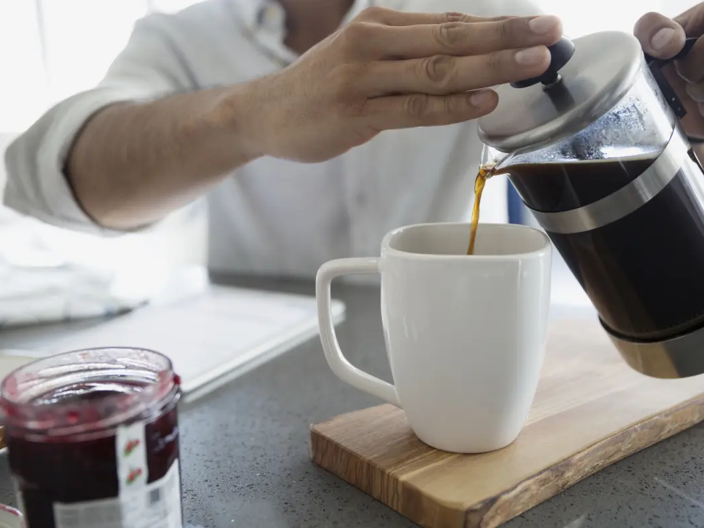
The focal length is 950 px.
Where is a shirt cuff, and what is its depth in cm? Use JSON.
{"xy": [56, 159], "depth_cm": 79.5}
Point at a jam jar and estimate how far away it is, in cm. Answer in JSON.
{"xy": [94, 440], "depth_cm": 34.5}
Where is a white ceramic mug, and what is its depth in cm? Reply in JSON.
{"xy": [454, 329], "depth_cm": 43.3}
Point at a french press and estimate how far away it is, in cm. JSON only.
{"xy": [633, 204], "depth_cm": 44.3}
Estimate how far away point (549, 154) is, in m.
0.435
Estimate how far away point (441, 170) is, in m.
1.057
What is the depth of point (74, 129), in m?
0.799
